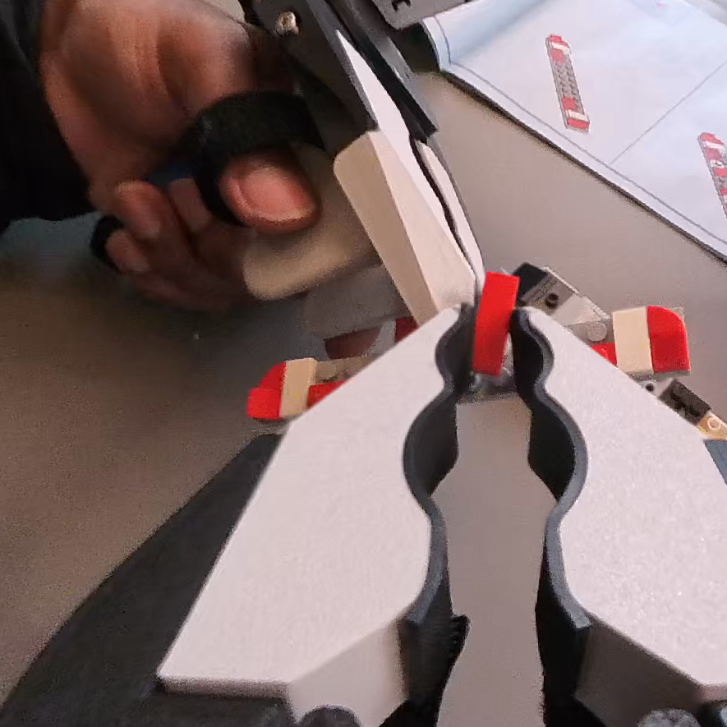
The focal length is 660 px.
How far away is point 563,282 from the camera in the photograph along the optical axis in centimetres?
23.9

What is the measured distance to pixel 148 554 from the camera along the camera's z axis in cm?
8.3

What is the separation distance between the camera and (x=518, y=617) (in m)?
0.206

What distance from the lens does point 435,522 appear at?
8.2cm

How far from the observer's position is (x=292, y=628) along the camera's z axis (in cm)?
7.1

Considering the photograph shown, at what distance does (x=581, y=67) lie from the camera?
31.7cm

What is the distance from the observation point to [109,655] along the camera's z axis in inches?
2.85
